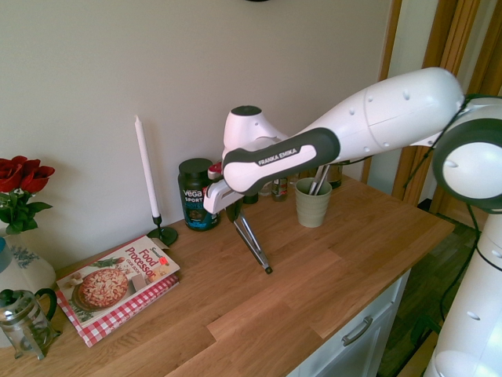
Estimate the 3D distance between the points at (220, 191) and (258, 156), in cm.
20.6
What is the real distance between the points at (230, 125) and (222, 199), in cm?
19.0
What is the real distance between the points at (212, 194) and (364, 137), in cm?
38.6
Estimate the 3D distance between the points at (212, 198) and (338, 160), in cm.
34.0
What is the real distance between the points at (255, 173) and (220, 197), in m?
0.20
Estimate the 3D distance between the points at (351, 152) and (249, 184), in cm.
20.1
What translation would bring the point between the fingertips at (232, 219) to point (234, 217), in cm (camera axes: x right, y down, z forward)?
0.8, -0.6, -2.0
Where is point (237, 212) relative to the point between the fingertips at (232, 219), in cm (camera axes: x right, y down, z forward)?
1.5, -2.2, -2.6
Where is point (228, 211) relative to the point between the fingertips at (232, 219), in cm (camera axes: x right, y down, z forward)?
-0.9, -2.5, -2.8
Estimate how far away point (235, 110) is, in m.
0.69
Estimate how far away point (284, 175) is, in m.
0.56
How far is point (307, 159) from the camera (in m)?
0.53
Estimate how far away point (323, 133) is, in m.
0.50
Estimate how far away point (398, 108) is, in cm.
44.1
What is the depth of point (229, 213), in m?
0.88
